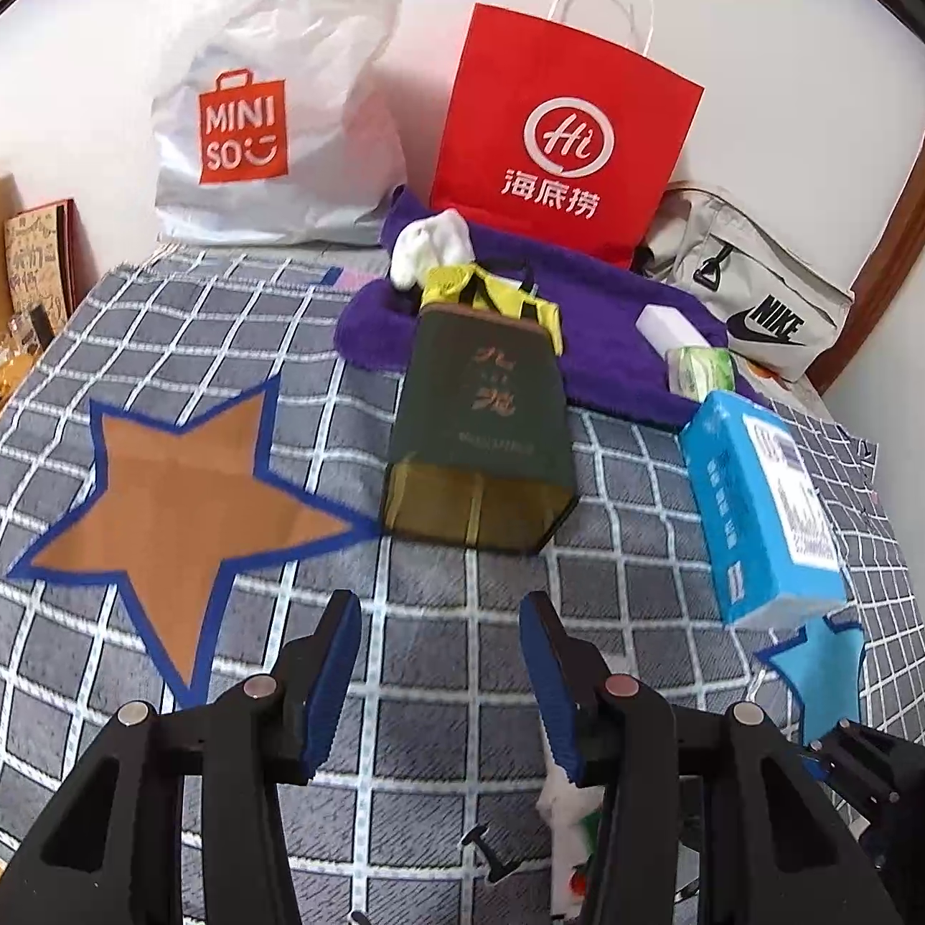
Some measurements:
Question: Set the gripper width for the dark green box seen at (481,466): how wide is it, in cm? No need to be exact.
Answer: 8

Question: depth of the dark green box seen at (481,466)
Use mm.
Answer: 168

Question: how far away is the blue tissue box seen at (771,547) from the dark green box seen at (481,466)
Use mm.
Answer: 174

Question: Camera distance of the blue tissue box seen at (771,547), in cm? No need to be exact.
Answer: 19

